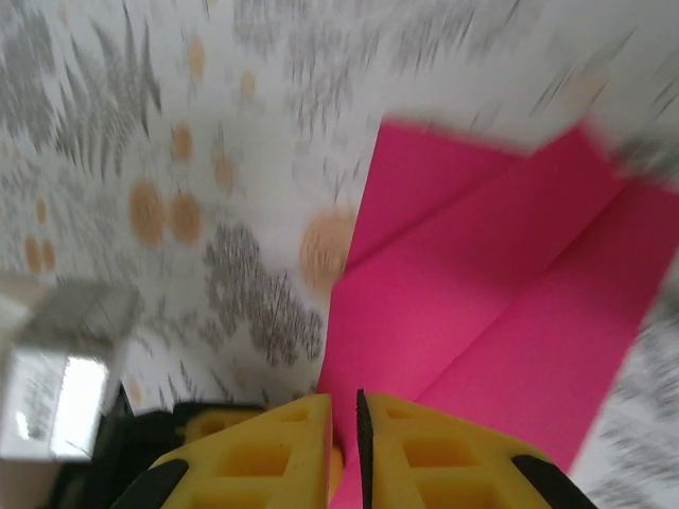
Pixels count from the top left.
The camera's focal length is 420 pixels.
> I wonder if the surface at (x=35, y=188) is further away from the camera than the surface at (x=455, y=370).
Yes
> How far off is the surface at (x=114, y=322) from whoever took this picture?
4.7 inches
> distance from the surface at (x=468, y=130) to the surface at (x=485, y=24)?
1.2 inches
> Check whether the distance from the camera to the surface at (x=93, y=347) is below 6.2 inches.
Yes
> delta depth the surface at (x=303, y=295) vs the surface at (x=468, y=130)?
2.0 inches
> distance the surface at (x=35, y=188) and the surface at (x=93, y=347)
12.8 inches
